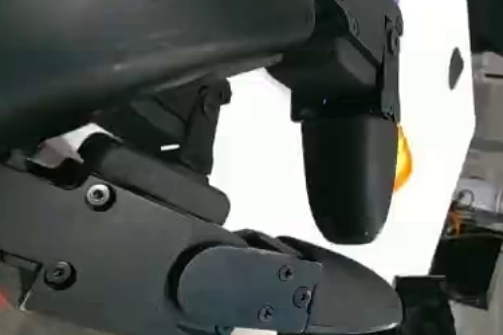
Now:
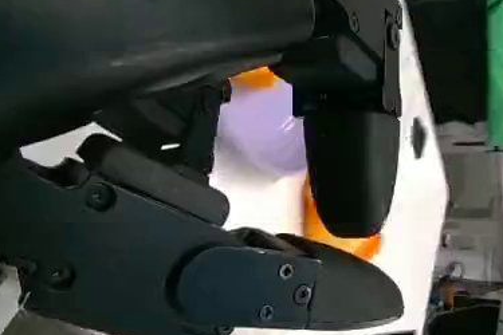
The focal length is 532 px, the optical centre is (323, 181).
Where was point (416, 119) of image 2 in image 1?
[456, 49]
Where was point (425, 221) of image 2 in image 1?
[450, 153]
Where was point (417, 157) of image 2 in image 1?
[451, 88]
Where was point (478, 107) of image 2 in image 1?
out of view
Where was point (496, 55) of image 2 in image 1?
out of view
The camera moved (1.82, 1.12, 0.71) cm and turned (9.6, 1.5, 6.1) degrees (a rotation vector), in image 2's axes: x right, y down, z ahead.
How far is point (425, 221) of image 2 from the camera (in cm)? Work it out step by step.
Match in image 1: (450, 153)
Lens distortion: small
Without the rotation = (450, 153) rotated by (-9.6, -1.5, -6.1) degrees = (437, 230)
Parallax in x = 437 - 425 = 12 px
Pixels from centre = 437 - 323 = 114 px
Depth = (focal length * move right - pixels from centre * move ahead) / parallax = (532 * 1.82 - 114 * 0.71) / 12 = (968.24 - 80.94) / 12 = 887.3 / 12 = 73.9 cm
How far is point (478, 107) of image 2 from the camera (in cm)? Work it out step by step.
Match in image 1: out of view, so can't triangulate
Estimated depth ~ 105.2 cm
